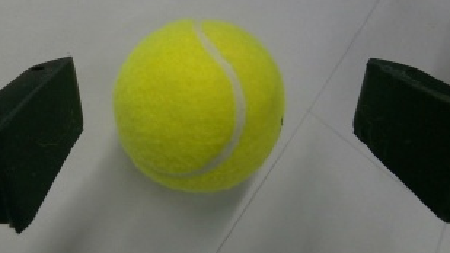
Question: Please tell me the depth of the tennis ball located at (198, 96) as seen from the camera.
Options: 62 millimetres | 141 millimetres | 94 millimetres | 211 millimetres
Answer: 94 millimetres

Question: Ignore everything else; how wide is the tennis ball located at (198, 96)?
Options: 142 millimetres | 92 millimetres | 59 millimetres
Answer: 59 millimetres

